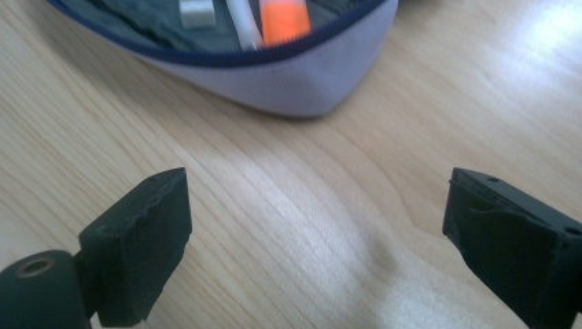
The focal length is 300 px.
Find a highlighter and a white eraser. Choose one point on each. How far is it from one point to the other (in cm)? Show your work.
Highlighter: pixel (291, 23), depth ≈ 14.2 cm
White eraser: pixel (192, 19), depth ≈ 15.8 cm
Difference across the image ≈ 5.3 cm
Depth difference = 15.8 − 14.2 = 1.6 cm
Distance = √(difference across the image² + depth difference²) = √(5.3² + 1.6²) = 5.5 cm
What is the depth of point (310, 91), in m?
0.131
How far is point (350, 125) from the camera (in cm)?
15.0
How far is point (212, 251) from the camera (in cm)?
11.8
